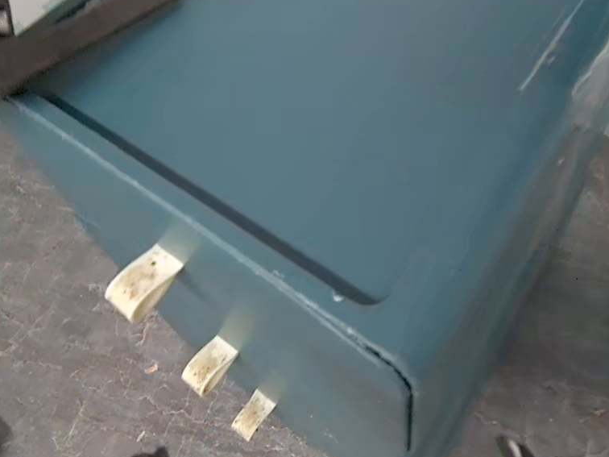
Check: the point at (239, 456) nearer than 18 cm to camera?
no
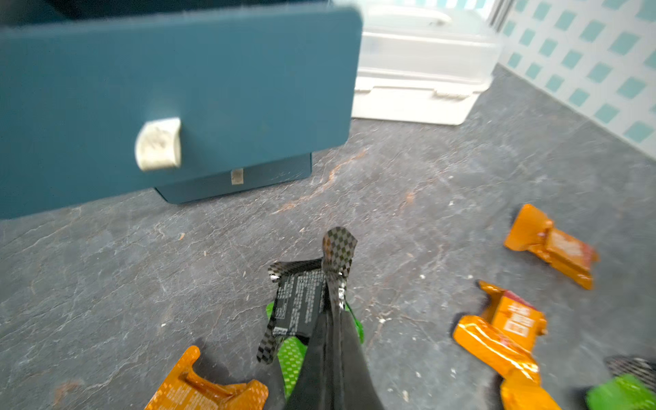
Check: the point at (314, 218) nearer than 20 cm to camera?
no
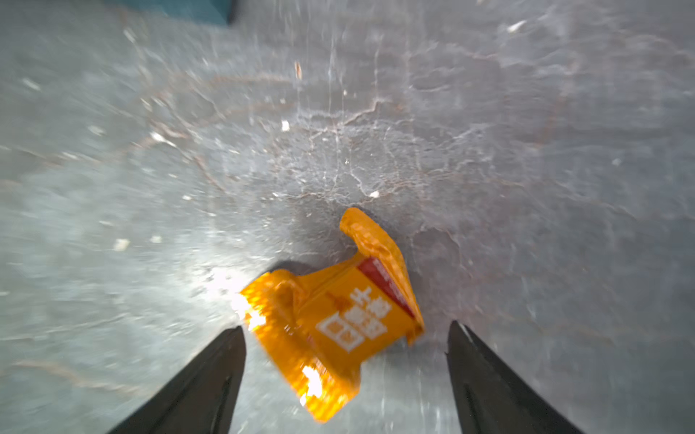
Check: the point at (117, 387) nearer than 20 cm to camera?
yes
